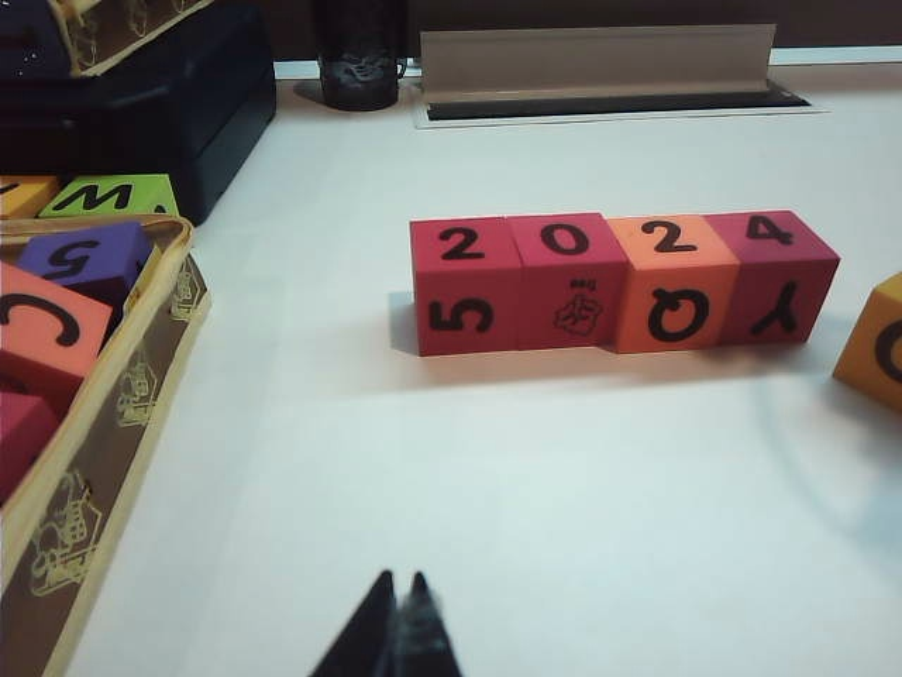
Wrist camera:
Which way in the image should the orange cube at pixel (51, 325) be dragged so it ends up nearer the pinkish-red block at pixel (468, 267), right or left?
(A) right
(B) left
(A)
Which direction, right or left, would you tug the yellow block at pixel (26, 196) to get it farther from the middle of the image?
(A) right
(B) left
(B)
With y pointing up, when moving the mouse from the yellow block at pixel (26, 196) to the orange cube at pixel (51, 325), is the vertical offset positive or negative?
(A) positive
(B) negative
(B)
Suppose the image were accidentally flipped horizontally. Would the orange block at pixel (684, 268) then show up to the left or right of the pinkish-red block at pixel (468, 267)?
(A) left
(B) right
(A)
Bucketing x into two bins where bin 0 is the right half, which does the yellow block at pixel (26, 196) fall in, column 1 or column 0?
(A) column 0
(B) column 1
(B)
